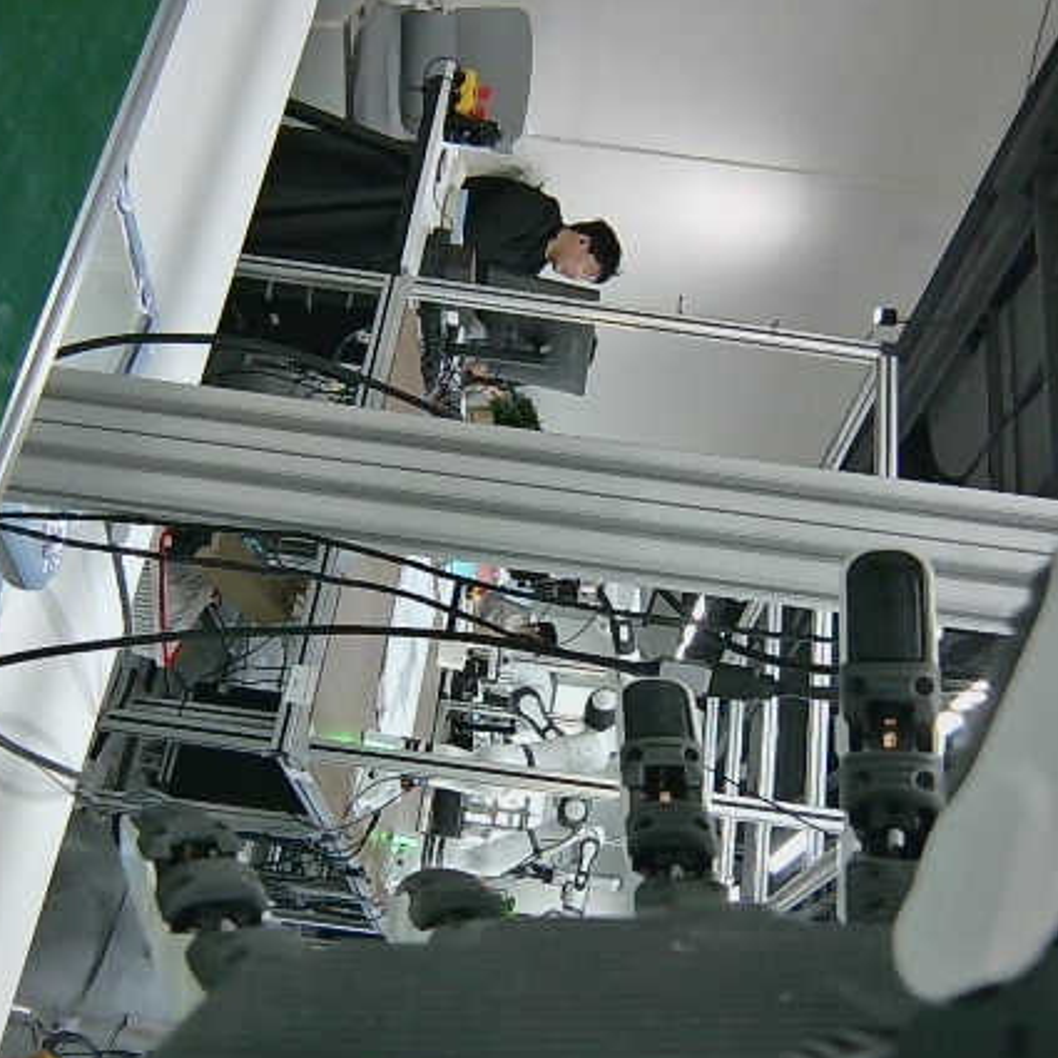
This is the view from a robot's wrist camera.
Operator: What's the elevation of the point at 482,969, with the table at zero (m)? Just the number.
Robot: 0.176
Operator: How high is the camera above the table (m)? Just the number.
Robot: 0.175
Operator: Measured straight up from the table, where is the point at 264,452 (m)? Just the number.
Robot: 0.045
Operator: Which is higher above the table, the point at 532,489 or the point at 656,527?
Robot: point at 656,527
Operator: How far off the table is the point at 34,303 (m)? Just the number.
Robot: 0.000
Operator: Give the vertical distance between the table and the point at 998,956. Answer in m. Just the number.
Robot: 0.216
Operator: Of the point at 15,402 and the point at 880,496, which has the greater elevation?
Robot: point at 880,496
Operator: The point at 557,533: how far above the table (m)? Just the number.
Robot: 0.183
